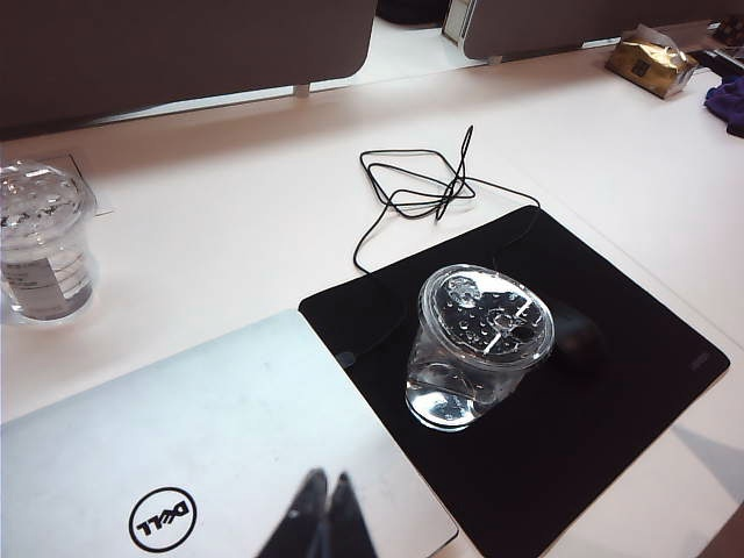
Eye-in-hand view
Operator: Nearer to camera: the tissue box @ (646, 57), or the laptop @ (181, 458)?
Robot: laptop
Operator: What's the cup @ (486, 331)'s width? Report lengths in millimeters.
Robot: 87
